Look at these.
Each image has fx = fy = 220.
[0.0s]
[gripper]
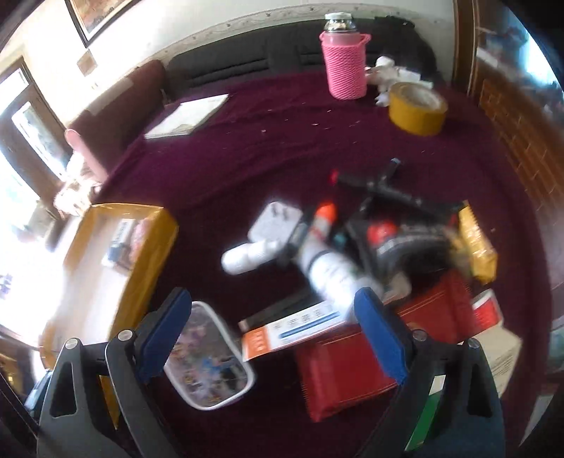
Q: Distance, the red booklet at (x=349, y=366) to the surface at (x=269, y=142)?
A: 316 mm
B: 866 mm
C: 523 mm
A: A
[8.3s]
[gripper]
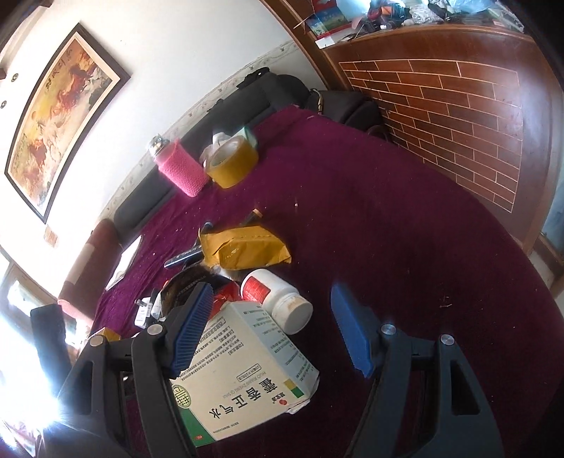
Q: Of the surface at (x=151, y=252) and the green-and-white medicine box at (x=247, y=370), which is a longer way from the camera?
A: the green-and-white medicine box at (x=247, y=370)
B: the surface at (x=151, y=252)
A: B
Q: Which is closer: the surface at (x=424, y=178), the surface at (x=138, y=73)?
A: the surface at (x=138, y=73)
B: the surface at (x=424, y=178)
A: B
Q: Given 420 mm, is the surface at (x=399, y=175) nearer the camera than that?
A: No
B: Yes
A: B
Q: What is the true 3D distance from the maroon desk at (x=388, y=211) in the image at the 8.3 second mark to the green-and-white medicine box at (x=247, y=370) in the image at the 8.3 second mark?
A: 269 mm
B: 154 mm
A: B
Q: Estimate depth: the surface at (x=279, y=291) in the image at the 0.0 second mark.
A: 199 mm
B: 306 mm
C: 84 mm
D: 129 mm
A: A
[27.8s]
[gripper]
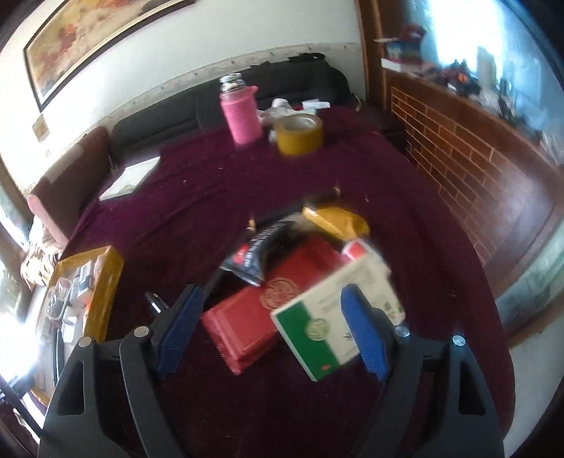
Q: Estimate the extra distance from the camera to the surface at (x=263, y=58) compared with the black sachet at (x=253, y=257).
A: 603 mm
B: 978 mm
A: B
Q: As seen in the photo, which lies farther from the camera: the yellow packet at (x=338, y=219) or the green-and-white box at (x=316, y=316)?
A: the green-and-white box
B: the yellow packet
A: B
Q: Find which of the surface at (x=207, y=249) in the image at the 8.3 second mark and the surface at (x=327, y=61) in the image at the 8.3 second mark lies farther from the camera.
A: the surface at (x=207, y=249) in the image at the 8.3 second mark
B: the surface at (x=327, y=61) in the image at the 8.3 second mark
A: B
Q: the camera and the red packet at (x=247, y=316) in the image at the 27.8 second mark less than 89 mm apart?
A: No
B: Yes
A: A
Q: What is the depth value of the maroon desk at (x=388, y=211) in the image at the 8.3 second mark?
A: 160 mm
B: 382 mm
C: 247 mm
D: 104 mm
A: A
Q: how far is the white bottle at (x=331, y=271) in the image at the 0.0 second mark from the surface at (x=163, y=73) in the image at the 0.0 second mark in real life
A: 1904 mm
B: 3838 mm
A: A
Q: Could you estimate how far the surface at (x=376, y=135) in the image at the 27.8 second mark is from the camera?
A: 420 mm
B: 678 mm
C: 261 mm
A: A
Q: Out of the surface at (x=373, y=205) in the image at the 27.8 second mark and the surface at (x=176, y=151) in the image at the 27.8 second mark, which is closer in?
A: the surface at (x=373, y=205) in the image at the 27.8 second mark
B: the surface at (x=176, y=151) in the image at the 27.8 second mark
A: A
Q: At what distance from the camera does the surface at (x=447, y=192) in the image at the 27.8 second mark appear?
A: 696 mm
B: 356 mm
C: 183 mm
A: A
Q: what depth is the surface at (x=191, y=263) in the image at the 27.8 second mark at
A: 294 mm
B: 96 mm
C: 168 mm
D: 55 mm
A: A
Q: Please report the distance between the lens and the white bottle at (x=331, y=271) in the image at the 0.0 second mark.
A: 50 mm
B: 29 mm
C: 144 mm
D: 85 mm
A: C
